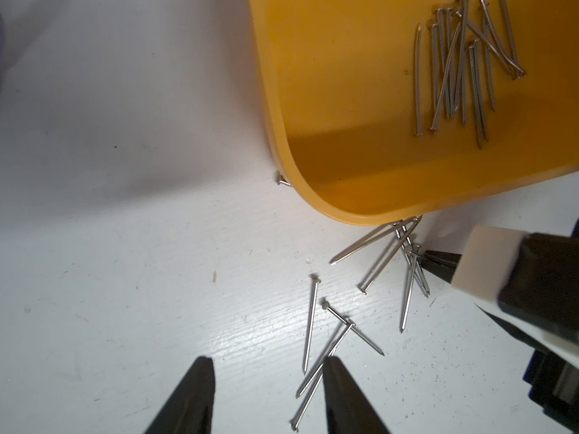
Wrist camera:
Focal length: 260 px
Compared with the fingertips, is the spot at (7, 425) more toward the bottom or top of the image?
The spot at (7, 425) is nearer the bottom of the image than the fingertips.

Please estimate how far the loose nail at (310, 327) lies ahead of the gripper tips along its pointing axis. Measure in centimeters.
8.5 centimeters along the approach axis.

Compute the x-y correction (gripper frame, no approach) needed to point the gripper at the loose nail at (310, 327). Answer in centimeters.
It's 3.0 centimeters to the right and 7.5 centimeters down in the gripper's frame.

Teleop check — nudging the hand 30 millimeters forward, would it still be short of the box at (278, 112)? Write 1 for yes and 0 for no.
1

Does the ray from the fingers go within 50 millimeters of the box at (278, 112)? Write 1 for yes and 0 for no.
0

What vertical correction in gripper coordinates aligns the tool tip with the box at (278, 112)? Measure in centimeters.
For the arm to point straight at the box at (278, 112), its up/down shift in the tool frame is 7.5 centimeters up.

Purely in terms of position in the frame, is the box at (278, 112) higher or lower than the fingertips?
In the frame, the box at (278, 112) appears higher than the fingertips.

